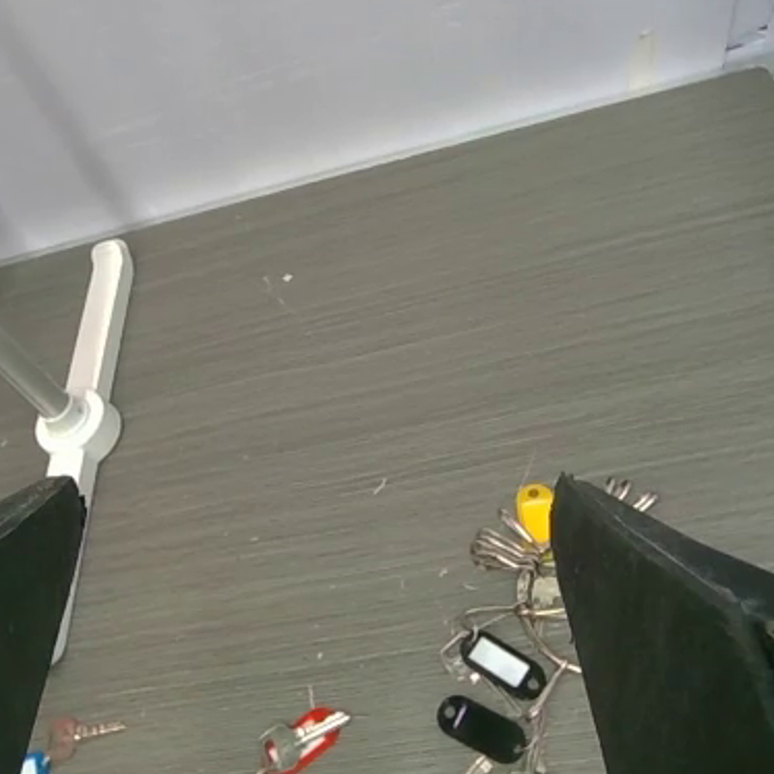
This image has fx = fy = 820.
[request] To start with the leftmost of the two items in the image, which should the arm pick up, the bare silver key seen at (481, 766) or the red tag seen at (319, 715)?
A: the red tag
B: the bare silver key
[reply] A
[request] Someone faces the lens and wants the red tag seen at (319, 715). Starting from the yellow-tagged key seen at (534, 497), which way should they reach, their left or right?
A: right
B: left
[reply] A
